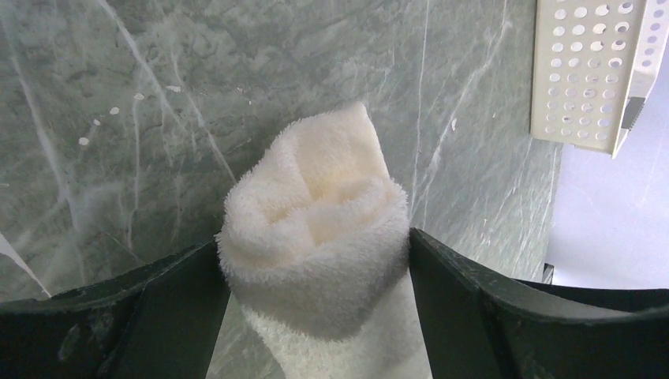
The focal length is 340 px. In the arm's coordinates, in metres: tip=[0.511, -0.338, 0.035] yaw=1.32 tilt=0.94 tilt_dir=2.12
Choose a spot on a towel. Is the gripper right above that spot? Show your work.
Towel: at (312, 238)
Going straight down, the gripper lands at: (319, 231)
Error right in the image ~ -0.021 m
Error up in the image ~ 0.009 m (as if seen from straight overhead; perspective puts the point's pixel below the landing spot)
Image right, in the arm's axes = (cos(yaw), sin(yaw)) = (cos(1.32), sin(1.32)) = (0.248, 0.969)
Image up, in the arm's axes = (-sin(yaw), cos(yaw)) = (-0.969, 0.248)
Move = error right * image right + error up * image up = -0.021 * (0.248, 0.969) + 0.009 * (-0.969, 0.248) = (-0.014, -0.018) m
Goal = tip + move = (0.511, -0.338) + (-0.014, -0.018) = (0.497, -0.356) m
Length of the move = sqrt((-0.014)**2 + (-0.018)**2) = 0.023 m
Lined up (within 0.02 m)? 0.023 >= 0.02, so no
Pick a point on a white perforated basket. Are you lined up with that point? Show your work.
White perforated basket: at (600, 43)
Going straight down, the gripper lands at: (319, 231)
Error right in the image ~ 0.306 m
Error up in the image ~ 0.106 m
Image right, in the arm's axes = (cos(yaw), sin(yaw)) = (cos(1.32), sin(1.32)) = (0.248, 0.969)
Image up, in the arm's axes = (-sin(yaw), cos(yaw)) = (-0.969, 0.248)
Move = error right * image right + error up * image up = 0.306 * (0.248, 0.969) + 0.106 * (-0.969, 0.248) = (-0.027, 0.323) m
Goal = tip + move = (0.511, -0.338) + (-0.027, 0.323) = (0.484, -0.015) m
Length of the move = sqrt((-0.027)**2 + 0.323**2) = 0.324 m
Lined up (within 0.02 m)? 0.324 >= 0.02, so no
